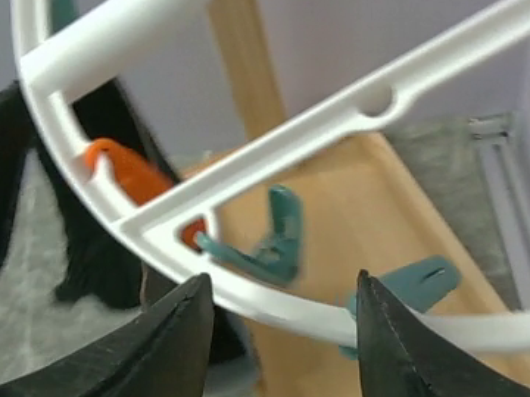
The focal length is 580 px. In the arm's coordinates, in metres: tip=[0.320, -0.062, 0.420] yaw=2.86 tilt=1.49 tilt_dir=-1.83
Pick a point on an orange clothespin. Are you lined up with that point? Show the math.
Orange clothespin: at (139, 178)
Where the gripper would land if lowered straight down: (288, 302)
Gap right in the picture ≈ -0.059 m
Gap up in the picture ≈ 0.059 m
Picture right, in the arm's axes = (cos(yaw), sin(yaw)) = (cos(2.86), sin(2.86)) = (-0.961, 0.278)
Picture up, in the arm's axes = (-sin(yaw), cos(yaw)) = (-0.278, -0.961)
Move = gap right × picture right + gap up × picture up = -0.059 × (-0.961, 0.278) + 0.059 × (-0.278, -0.961) = (0.040, -0.073) m
New position = tip + move = (0.320, -0.062) + (0.040, -0.073) = (0.360, -0.135) m
Distance to move = √(0.040² + (-0.073)²) = 0.083 m
Lined up (within 0.02 m)? 0.083 ≥ 0.02, so no
